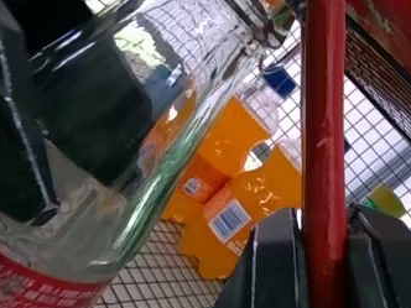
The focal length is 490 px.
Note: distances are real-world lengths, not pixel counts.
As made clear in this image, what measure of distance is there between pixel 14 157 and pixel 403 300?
0.196 ft

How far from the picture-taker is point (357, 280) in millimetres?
68

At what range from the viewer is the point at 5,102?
0.238 ft

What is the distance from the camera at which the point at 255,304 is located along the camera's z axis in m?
0.066

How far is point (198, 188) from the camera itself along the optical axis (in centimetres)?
39.9

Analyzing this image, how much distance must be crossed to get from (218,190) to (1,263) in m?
0.302

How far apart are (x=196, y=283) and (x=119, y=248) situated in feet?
0.886

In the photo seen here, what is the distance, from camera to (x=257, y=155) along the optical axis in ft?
1.296

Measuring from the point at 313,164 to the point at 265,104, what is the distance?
0.330 m

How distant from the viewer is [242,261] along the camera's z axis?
0.076 meters

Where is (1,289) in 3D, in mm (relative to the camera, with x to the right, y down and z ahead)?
(-41, 28, 105)

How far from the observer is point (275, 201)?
37.2cm

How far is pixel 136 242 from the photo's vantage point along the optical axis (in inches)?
4.96

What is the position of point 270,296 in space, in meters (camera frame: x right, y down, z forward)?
(0.009, 0.020, 0.067)
